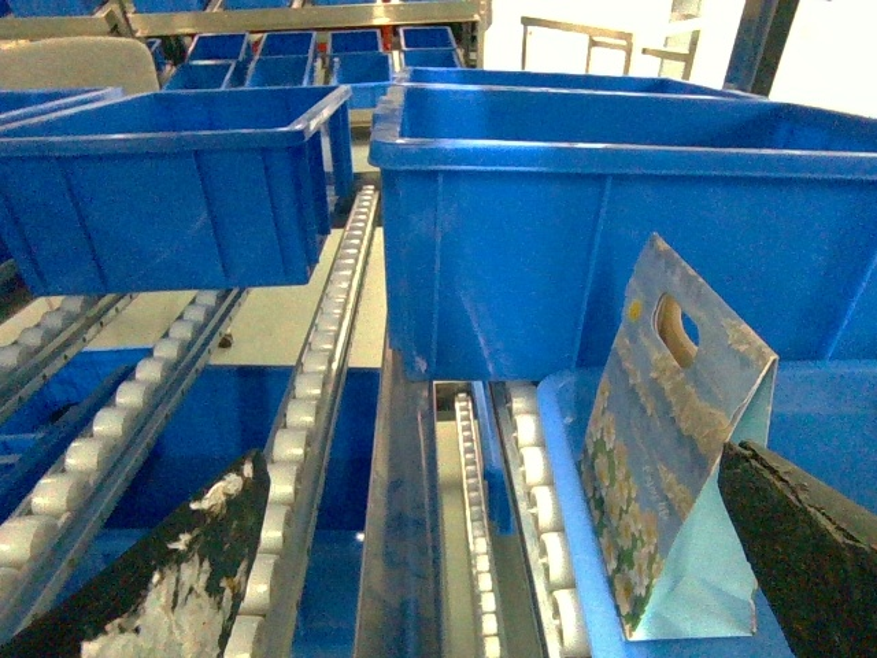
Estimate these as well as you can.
If I push the floral-print paper gift bag at (683, 390) from its right side, will it move away from the centre or toward the centre of the photo?
toward the centre
For someone behind the camera facing the same way, is the shallow blue plastic tray at (824, 391) on their right-hand side?
yes
